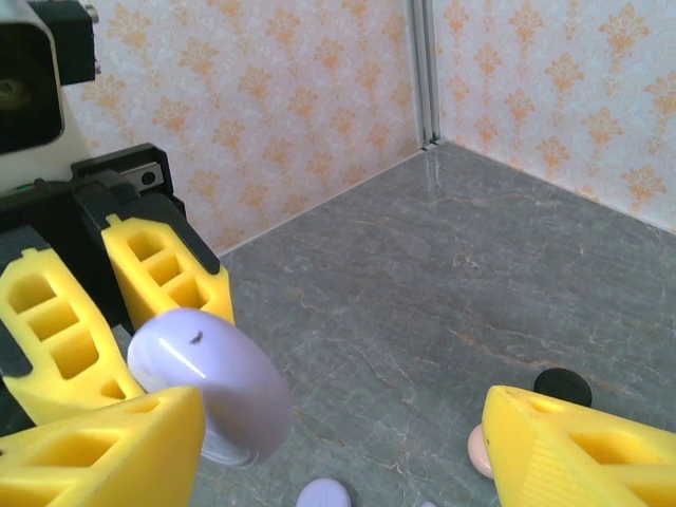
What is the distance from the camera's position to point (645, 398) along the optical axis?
0.38 meters

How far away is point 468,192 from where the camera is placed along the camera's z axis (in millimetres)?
688

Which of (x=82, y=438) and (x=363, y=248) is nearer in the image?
(x=82, y=438)

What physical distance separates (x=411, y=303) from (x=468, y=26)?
490 mm

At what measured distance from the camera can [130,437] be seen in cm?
6.8

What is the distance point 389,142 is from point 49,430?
858 millimetres

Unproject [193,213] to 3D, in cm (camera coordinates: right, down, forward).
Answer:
(-26.2, -6.4, 72.8)

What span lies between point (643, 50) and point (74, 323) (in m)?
0.63

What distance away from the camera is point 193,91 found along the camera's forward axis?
63.4cm

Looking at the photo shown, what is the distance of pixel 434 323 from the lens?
1.642 feet

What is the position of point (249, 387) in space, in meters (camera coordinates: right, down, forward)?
(-0.023, 0.034, 0.102)

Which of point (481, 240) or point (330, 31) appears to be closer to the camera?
point (481, 240)

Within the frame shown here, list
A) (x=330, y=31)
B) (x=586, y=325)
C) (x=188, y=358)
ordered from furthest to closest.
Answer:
(x=330, y=31), (x=586, y=325), (x=188, y=358)

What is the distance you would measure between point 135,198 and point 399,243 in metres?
0.51

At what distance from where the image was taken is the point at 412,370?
1.504 ft

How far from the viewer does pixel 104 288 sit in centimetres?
16.2

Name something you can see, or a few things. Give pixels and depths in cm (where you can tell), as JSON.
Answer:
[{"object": "pink case", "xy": [481, 450]}, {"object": "grey table", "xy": [444, 264], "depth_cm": 57.3}, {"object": "black case", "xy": [562, 387], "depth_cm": 38.8}]

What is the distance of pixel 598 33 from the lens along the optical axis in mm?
522
